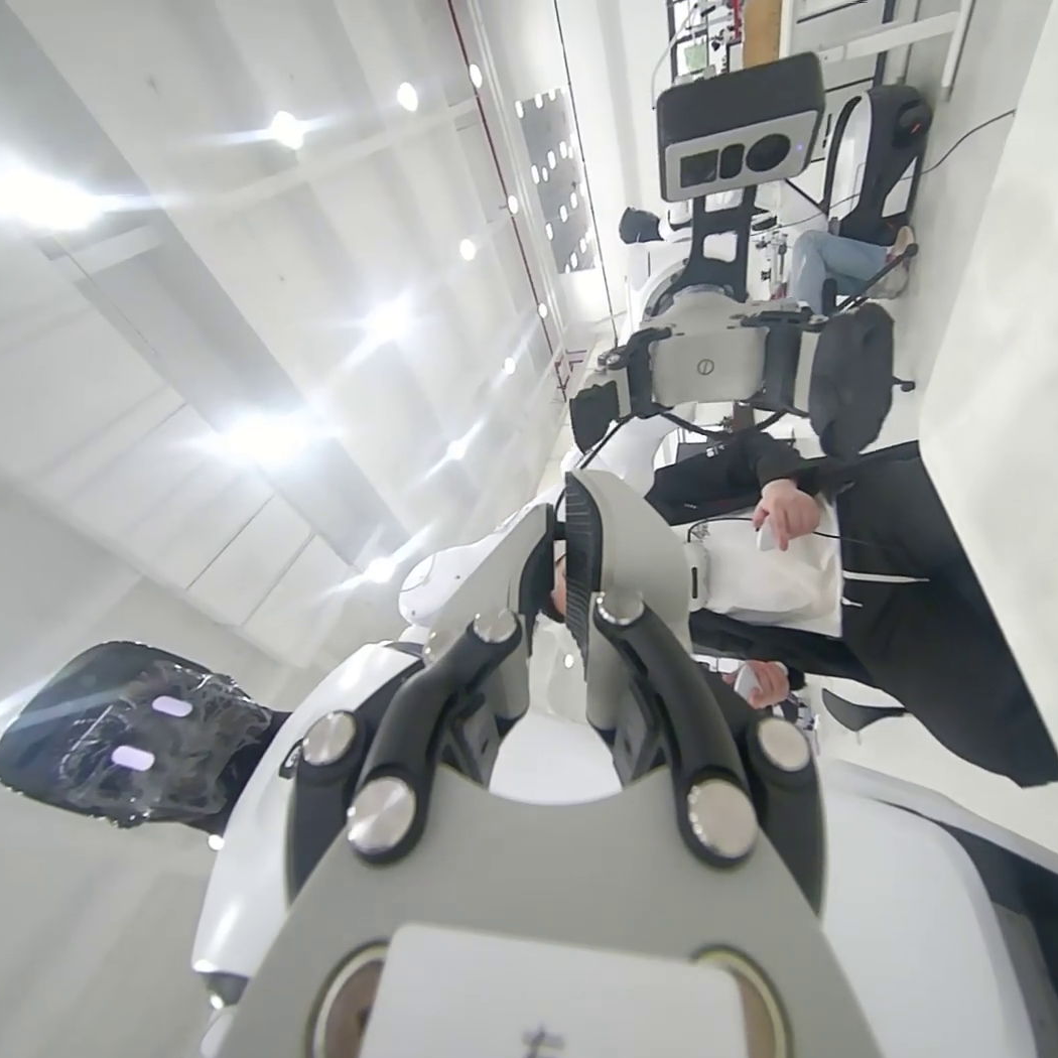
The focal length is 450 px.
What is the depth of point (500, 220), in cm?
556.7
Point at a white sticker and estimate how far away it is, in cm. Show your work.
Location: (455, 996)
Edge pixels: (378, 994), (738, 994)
Span in the image = 738 − 378 = 360 px
Real span ≈ 3.6 cm
Distance = focal length × real span / span in the image = 450 × 3.6 / 360 = 4.5 cm
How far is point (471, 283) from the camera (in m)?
5.155
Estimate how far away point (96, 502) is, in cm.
257.9
